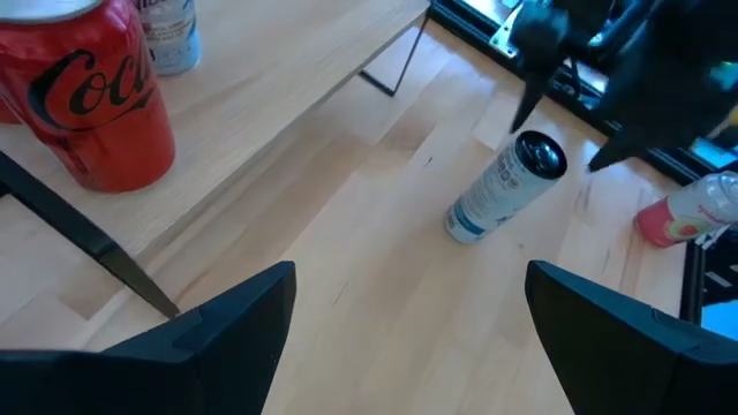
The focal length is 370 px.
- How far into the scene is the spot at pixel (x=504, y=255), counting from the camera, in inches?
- Looks like 18.6 in.
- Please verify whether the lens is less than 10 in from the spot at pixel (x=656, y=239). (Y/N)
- N
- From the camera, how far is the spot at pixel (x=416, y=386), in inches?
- Around 14.7 in.
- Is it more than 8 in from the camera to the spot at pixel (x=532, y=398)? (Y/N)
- Y
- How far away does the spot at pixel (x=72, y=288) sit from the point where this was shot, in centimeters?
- I'd estimate 33.2 cm.
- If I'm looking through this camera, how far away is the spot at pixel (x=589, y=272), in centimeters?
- Somewhere near 49.8 cm.
